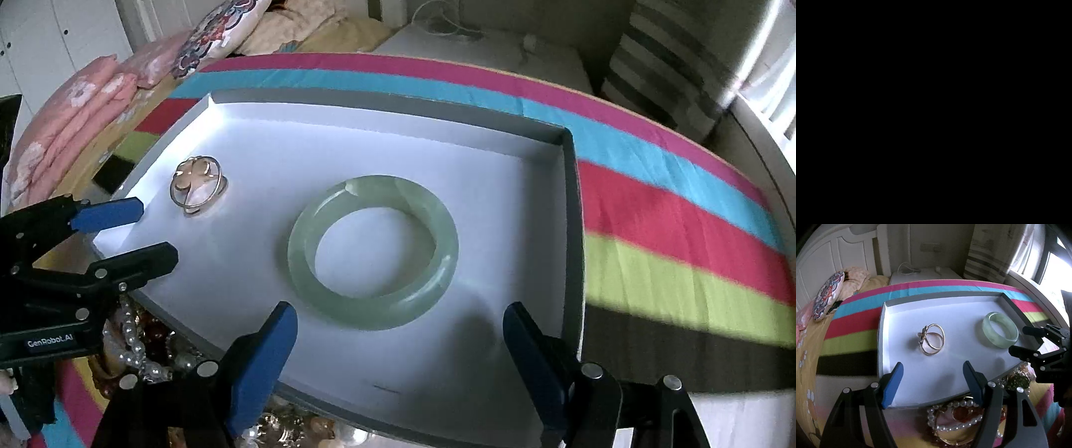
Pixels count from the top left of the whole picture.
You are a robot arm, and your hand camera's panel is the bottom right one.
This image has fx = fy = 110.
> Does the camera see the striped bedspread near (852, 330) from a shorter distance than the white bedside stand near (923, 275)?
yep
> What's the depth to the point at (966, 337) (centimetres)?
approx. 16.5 cm
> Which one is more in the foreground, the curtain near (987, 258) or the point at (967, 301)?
the point at (967, 301)
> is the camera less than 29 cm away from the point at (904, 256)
nope
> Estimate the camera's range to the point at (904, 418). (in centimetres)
approx. 9.6 cm
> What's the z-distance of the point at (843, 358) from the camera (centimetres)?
approx. 13.3 cm
